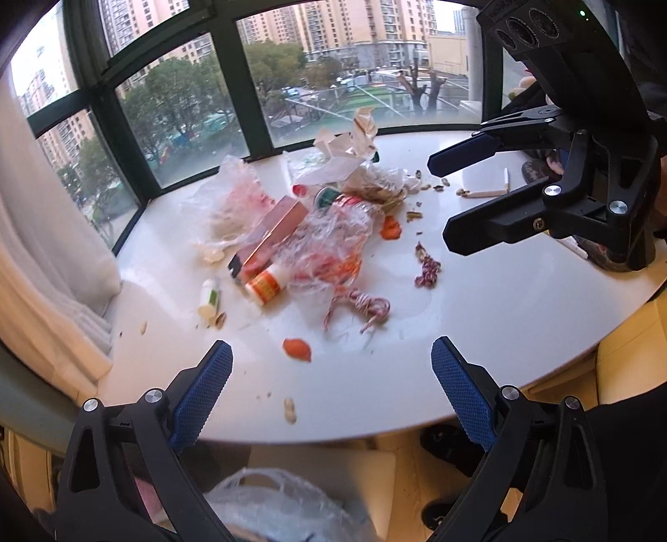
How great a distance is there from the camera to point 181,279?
464 mm

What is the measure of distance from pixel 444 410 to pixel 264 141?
2.730ft

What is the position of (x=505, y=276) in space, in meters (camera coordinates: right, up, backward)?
(0.274, -0.008, -0.337)

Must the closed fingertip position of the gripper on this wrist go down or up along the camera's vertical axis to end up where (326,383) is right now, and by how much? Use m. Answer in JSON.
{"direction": "down", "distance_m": 0.101}

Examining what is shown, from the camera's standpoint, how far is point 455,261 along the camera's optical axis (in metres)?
0.374

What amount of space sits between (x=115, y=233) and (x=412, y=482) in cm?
127.3

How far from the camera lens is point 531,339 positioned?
0.864ft

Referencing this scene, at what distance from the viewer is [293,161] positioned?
55.1cm

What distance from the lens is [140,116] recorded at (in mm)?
567

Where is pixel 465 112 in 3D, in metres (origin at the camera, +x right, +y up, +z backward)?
(0.477, 0.569, -0.696)

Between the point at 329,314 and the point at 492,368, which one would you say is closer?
the point at 492,368

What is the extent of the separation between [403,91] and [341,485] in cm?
103.7

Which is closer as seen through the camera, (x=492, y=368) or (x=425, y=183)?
(x=492, y=368)

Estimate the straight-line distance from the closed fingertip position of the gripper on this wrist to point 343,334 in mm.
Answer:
208

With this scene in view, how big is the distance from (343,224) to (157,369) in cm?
38.6

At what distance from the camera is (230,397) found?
0.293m

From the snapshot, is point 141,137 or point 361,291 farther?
point 141,137

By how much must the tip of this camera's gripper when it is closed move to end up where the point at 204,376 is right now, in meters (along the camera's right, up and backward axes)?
(-0.049, -0.006, 0.047)

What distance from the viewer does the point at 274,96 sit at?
635 millimetres

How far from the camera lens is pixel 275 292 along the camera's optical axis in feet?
1.234

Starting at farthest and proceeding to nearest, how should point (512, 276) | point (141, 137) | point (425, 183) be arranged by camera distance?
point (141, 137), point (425, 183), point (512, 276)

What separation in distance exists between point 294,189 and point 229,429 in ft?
1.496

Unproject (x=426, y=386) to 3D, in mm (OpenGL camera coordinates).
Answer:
(111, -135, -265)

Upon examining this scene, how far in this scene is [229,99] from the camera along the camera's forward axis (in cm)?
61.7

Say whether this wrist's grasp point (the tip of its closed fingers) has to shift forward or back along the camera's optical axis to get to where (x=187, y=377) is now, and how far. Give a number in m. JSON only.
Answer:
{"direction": "back", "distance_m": 0.051}

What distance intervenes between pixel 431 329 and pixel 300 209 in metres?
0.266

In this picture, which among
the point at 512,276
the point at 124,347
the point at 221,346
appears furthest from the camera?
the point at 124,347
